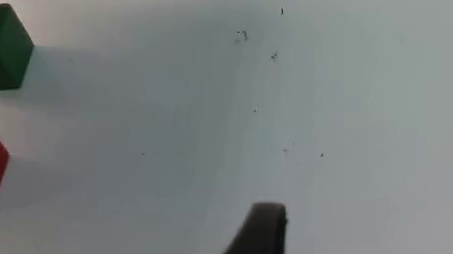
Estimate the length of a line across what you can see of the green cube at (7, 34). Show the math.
Physical size ≈ 6.8 cm
Opposite edges: (7, 4), (7, 88)
Size in pixels = 88 − 4 = 84 px
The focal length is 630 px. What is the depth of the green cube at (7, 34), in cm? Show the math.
Depth = focal length × physical size ÷ size in pixels = 630 × 6.8 ÷ 84 = 51.0 cm
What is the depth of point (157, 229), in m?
0.43
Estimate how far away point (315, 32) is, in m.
0.54
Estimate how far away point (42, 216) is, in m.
0.44
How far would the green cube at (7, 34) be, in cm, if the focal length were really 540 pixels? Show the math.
Depth = focal length × physical size ÷ size in pixels = 540 × 6.8 ÷ 84 = 43.7 cm
